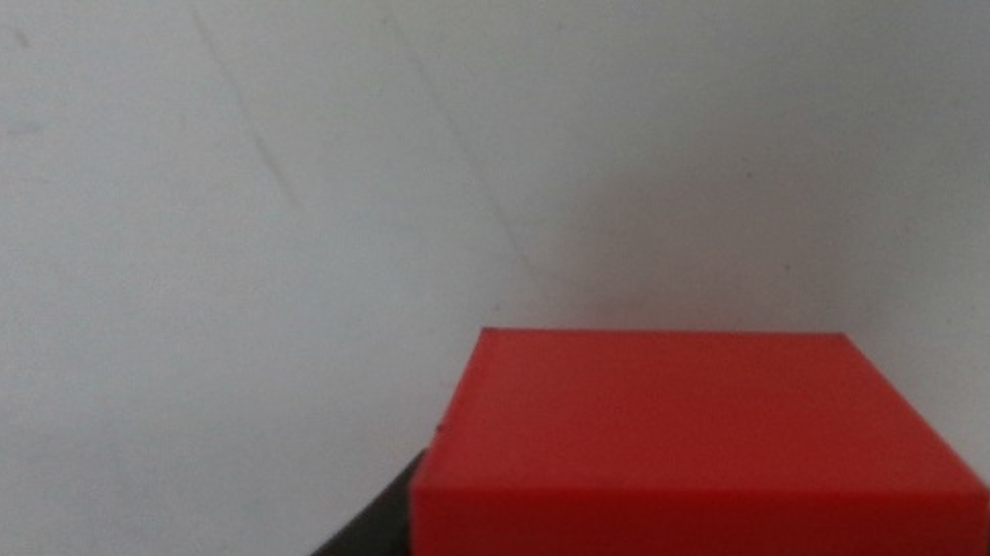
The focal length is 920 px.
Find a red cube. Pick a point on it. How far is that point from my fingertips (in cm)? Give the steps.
Where the fingertips would meet: at (665, 530), depth: about 11.9 cm
Red cube: at (696, 489), depth: about 8.4 cm
Ahead = object depth - fingertip depth = 8.4 - 11.9 = -3.5 cm
Right of the fingertips: about 0.1 cm
Down from the fingertips: about -1.3 cm
Straight-line distance = sqrt(ahead^2 + right^2 + down^2) = sqrt((-3.5)^2 + 0.1^2 + (-1.3)^2) = 3.7 cm
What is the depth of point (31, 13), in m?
0.132
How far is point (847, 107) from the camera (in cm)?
14.0
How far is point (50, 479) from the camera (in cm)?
14.8
